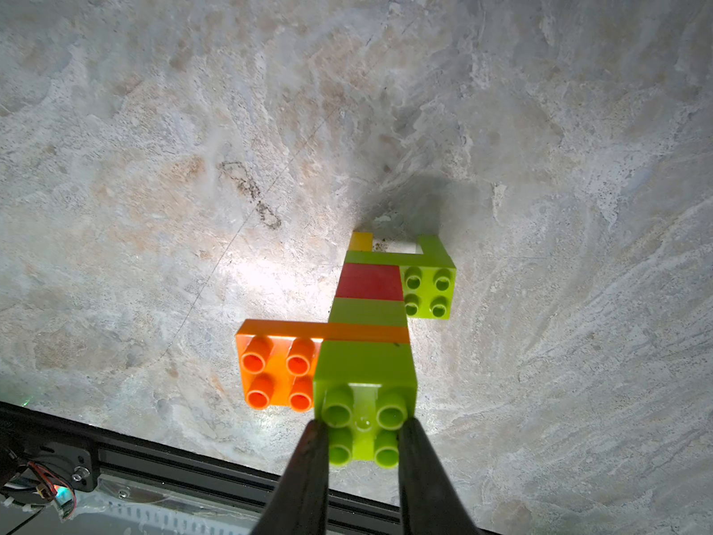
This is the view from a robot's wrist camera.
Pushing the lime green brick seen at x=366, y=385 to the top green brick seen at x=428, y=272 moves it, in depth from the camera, farther
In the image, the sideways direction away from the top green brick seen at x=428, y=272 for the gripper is left.
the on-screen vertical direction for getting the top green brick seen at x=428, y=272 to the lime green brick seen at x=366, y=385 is down
